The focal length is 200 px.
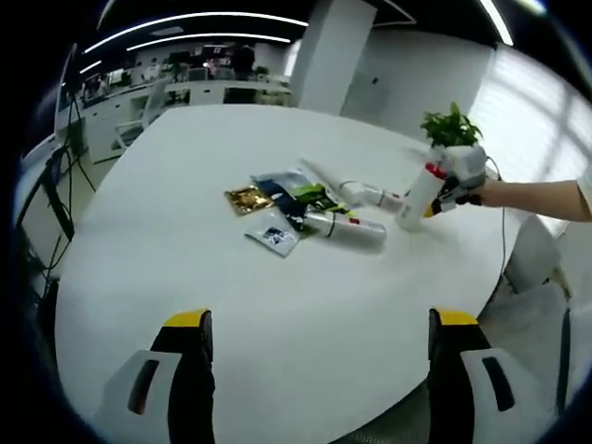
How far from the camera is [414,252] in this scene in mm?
286

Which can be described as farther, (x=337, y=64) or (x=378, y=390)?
(x=337, y=64)

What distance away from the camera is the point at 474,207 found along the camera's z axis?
57.9cm

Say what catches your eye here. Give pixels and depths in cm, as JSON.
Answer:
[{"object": "round white table", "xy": [184, 231], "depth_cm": 23.0}, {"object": "upright white bottle", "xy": [416, 196], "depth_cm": 28.9}, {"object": "silvery tube", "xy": [347, 228], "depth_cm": 25.7}, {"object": "potted plant", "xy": [451, 130], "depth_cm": 69.2}]

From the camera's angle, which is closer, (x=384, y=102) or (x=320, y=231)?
(x=320, y=231)

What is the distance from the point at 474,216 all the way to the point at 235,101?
337.1cm

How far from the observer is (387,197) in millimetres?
347

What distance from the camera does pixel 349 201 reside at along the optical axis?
342 mm

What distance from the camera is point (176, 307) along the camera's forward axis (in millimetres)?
158

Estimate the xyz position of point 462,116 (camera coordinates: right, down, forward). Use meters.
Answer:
(0.872, -0.588, 0.653)

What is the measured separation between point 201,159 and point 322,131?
48.1cm

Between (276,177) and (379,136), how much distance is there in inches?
33.48

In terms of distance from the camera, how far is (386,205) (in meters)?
0.356

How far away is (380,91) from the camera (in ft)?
7.782

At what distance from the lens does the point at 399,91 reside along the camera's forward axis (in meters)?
2.090

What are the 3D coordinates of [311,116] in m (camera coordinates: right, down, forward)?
(0.071, -0.541, 0.906)

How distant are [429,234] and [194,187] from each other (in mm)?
451

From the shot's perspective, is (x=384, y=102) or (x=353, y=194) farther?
(x=384, y=102)
